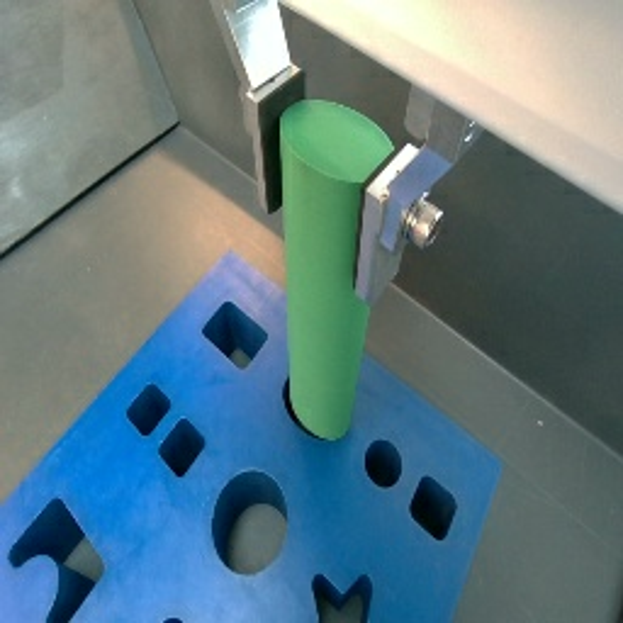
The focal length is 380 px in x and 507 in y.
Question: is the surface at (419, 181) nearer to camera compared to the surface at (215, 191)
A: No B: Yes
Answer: B

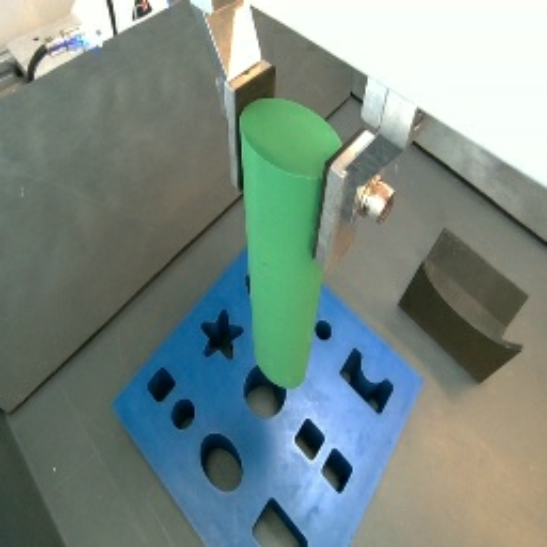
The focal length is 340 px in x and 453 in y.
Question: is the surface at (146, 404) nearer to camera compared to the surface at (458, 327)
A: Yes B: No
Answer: A

